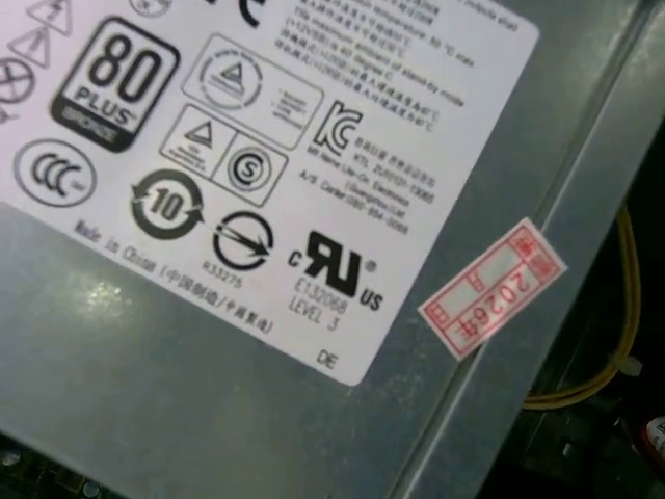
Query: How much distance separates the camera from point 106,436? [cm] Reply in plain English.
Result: Relative to the camera, point 106,436 sits at a depth of 3.9 cm.
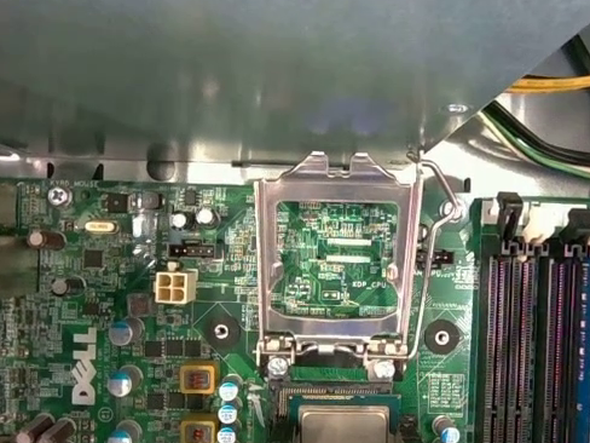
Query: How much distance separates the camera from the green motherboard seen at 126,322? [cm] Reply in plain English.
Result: Relative to the camera, the green motherboard seen at 126,322 sits at a depth of 15.6 cm.
